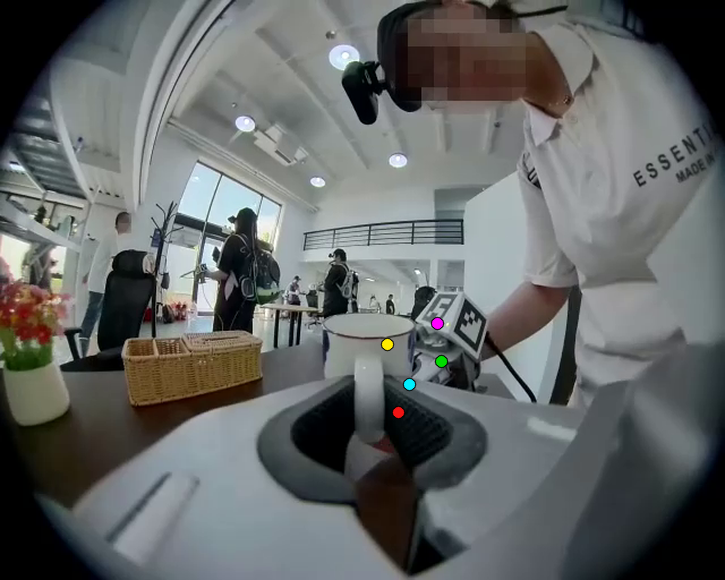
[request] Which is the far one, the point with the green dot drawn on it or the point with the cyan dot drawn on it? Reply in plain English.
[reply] That would be the point with the green dot drawn on it.
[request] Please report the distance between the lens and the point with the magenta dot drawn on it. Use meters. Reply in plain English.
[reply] About 0.208 metres.
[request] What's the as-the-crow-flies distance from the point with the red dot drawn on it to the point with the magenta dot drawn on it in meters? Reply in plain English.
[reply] Around 0.167 metres, point to point.
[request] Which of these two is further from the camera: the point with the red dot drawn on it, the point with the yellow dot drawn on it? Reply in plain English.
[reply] That's the point with the yellow dot drawn on it.
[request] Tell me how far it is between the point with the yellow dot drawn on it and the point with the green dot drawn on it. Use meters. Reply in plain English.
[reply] 0.145 metres
